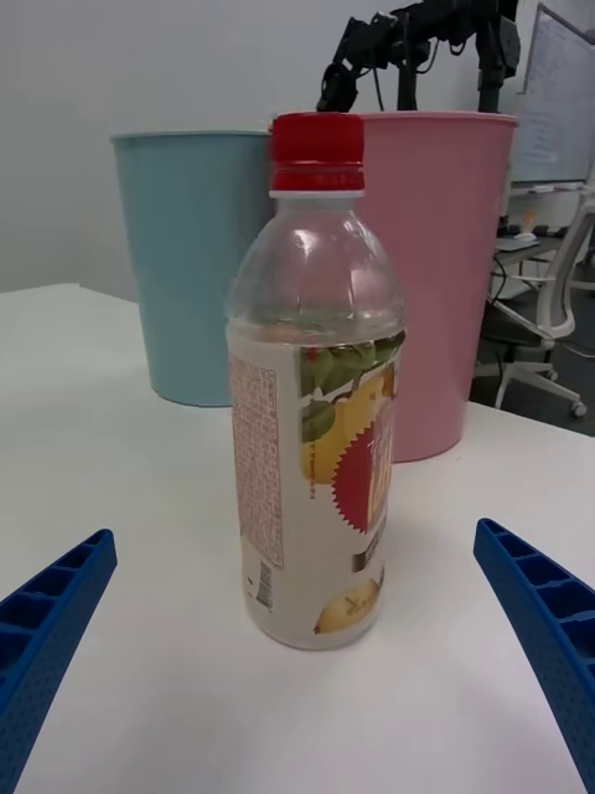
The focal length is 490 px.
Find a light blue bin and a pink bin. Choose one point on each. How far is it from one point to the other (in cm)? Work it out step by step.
Light blue bin: at (189, 216), depth ≈ 36.7 cm
Pink bin: at (436, 200), depth ≈ 27.3 cm
Gap across the image ≈ 16.2 cm
Depth gap = 36.7 - 27.3 = 9.4 cm
Distance = √(gap across the image² + depth gap²) = √(16.2² + 9.4²) = 18.7 cm
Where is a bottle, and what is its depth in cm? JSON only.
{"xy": [316, 324], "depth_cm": 15.5}
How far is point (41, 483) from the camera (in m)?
0.33
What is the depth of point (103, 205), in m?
1.48
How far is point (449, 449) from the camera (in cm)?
36.7
